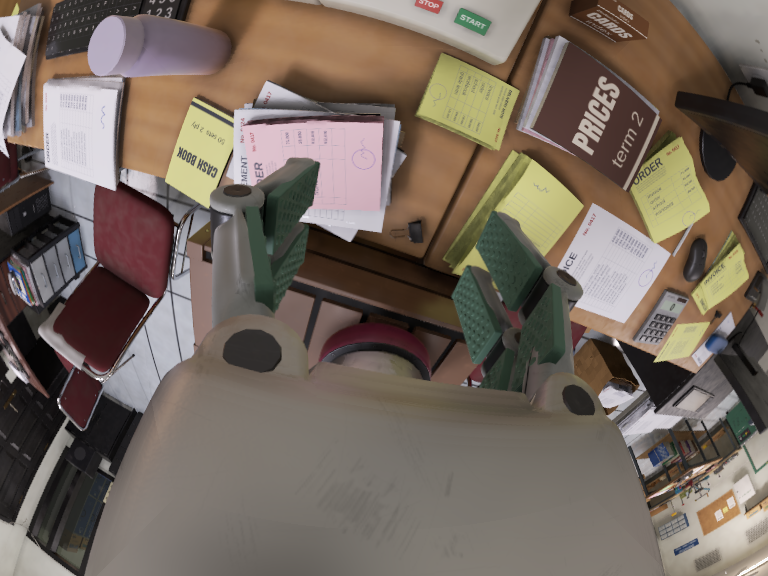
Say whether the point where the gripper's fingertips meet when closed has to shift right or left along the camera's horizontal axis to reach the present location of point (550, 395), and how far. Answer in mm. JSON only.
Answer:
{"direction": "right", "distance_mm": 25}

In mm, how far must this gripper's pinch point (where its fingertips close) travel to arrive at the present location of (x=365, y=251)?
406

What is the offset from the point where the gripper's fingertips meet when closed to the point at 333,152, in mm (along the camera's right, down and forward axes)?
(-63, -140, 203)

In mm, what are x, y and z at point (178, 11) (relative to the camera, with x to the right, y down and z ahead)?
(-309, -416, 252)

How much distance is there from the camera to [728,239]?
410mm

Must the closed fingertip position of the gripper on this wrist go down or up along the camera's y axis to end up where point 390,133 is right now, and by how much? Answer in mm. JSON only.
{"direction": "up", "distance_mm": 164}

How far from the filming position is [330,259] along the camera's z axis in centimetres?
48.3

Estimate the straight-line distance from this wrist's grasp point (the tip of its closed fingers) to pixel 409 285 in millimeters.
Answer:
379

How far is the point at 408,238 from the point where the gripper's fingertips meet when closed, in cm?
36.4

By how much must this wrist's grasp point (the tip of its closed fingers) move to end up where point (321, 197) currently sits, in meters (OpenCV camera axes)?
(-0.083, -0.097, 0.245)

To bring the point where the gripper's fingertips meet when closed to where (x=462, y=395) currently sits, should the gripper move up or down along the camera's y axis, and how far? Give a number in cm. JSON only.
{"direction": "down", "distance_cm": 3.4}

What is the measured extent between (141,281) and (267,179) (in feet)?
3.900

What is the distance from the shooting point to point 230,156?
1.342 ft

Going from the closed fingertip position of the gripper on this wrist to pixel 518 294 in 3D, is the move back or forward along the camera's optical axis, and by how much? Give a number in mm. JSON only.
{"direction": "back", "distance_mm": 29}

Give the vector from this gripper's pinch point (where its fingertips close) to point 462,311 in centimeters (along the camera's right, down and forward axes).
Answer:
(3.3, 2.8, 1.3)

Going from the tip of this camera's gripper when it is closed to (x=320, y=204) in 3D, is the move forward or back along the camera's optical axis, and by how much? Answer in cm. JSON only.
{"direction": "forward", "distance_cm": 25.1}

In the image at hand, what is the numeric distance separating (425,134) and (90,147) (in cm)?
62.6

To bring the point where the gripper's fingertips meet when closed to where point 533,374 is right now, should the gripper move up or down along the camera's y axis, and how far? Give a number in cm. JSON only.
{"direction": "down", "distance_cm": 3.7}

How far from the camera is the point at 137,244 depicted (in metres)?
0.814

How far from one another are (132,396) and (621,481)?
375.5 cm
